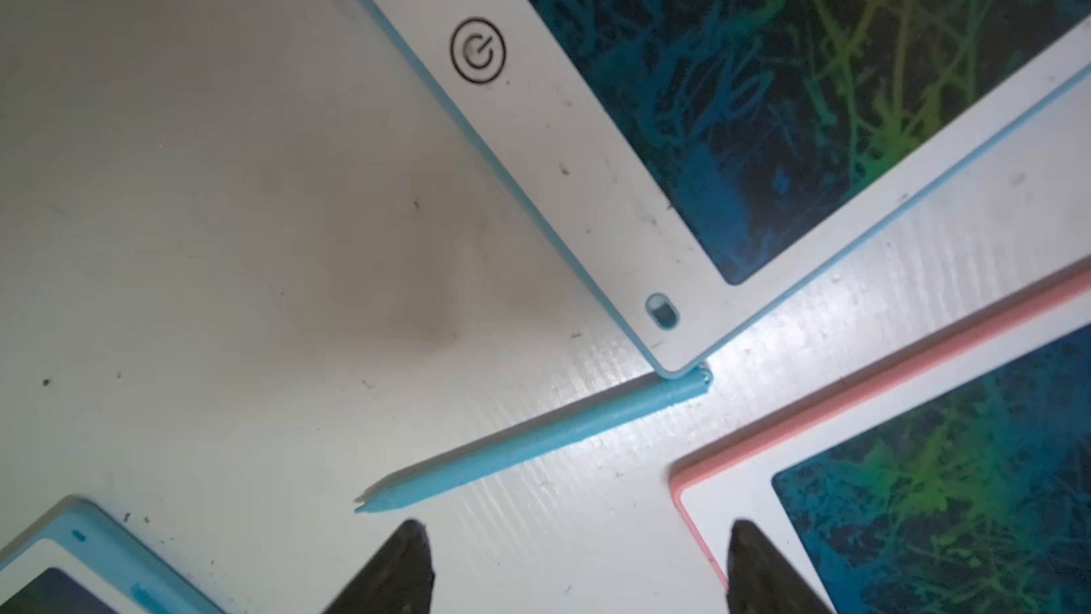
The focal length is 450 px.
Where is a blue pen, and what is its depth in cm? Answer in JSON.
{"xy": [659, 395], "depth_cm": 13.3}
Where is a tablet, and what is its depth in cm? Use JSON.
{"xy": [717, 72], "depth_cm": 10.5}
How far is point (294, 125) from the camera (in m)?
0.11
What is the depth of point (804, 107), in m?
0.11
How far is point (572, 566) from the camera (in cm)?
15.6
